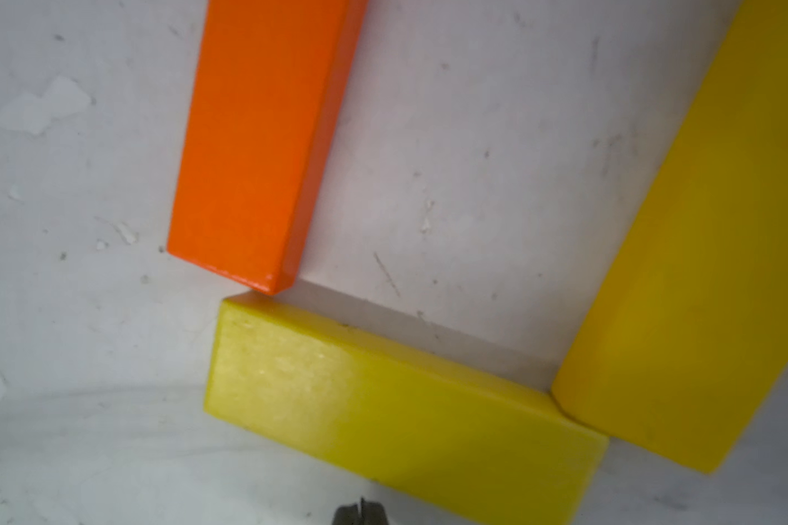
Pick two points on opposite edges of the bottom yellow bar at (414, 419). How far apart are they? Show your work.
True size ≈ 8.9 cm
Edges: (214, 339), (586, 488)
Size in pixels = √((586 − 214)² + (488 − 339)²) = 401 px
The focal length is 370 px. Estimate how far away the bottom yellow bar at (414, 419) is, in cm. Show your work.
Depth = focal length × true size ÷ size in pixels = 370 × 8.9 ÷ 401 = 8.2 cm
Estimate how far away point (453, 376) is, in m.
0.084
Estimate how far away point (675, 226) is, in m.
0.069
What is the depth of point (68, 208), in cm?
11.1
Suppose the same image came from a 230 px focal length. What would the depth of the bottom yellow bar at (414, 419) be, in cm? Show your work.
Depth = focal length × true size ÷ size in pixels = 230 × 8.9 ÷ 401 = 5.1 cm
